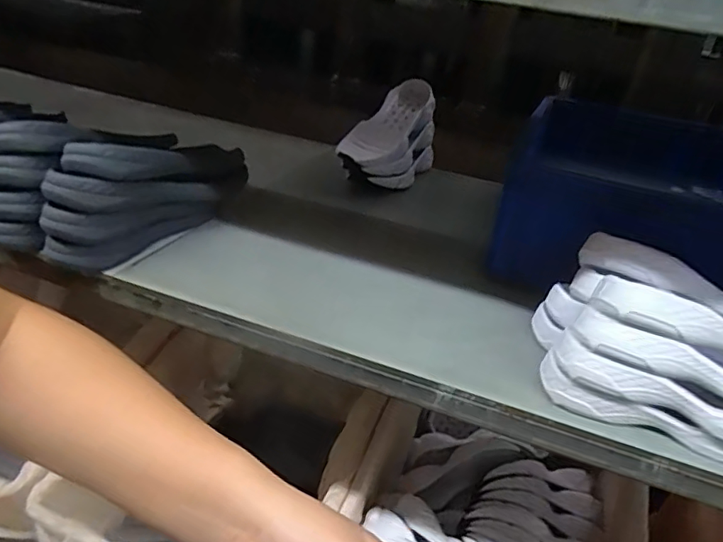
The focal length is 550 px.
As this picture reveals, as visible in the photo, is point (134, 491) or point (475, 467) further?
point (475, 467)

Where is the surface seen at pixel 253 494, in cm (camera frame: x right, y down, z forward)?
(-5.8, 12.2, 30.7)

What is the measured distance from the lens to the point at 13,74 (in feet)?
4.765

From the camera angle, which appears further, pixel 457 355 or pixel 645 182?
pixel 645 182

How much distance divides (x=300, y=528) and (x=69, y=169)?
51.3 cm

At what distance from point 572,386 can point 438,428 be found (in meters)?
0.697

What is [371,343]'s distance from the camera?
0.604 metres

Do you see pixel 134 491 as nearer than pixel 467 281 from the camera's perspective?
Yes

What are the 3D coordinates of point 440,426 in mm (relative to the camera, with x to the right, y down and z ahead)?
(172, 333, 1185)

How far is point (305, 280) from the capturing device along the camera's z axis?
2.375 feet

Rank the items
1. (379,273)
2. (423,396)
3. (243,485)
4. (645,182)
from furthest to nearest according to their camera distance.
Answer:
(645,182)
(379,273)
(423,396)
(243,485)

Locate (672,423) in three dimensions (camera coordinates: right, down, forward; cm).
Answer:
(28.9, 14.1, 49.6)

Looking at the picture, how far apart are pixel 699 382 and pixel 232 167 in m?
0.660

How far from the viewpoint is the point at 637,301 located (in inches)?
18.79

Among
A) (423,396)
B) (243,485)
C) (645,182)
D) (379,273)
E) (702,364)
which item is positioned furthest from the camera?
(645,182)

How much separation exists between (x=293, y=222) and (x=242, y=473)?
630 mm

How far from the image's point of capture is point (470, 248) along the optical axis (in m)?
0.821

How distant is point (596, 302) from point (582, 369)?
0.064 m

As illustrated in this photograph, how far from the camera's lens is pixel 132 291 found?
2.219ft

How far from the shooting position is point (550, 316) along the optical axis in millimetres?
607

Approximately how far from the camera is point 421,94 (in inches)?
41.30

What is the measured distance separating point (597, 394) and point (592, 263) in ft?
0.474

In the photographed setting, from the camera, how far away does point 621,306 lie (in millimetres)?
480
